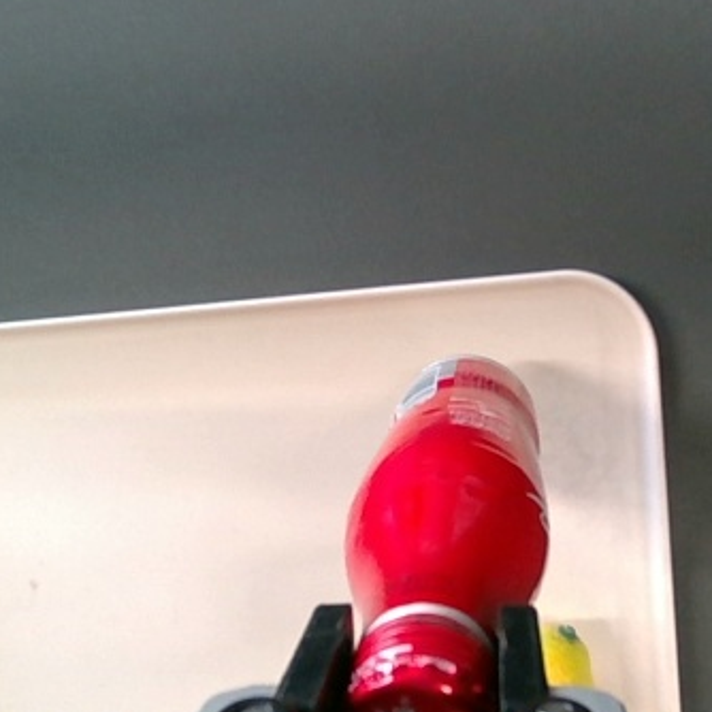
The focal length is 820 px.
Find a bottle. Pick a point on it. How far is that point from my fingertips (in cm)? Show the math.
Where the fingertips would meet: at (414, 652), depth ≈ 15.5 cm
Bottle: at (448, 508), depth ≈ 16.6 cm
Forward = object depth − fingertip depth = 16.6 − 15.5 = 1.1 cm
Right of the fingertips ≈ 0.6 cm
Down from the fingertips ≈ -2.5 cm
Distance = √(forward² + right² + down²) = √(1.1² + 0.6² + (-2.5)²) = 2.8 cm
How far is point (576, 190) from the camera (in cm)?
32.8
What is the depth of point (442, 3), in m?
0.335
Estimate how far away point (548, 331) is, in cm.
33.4
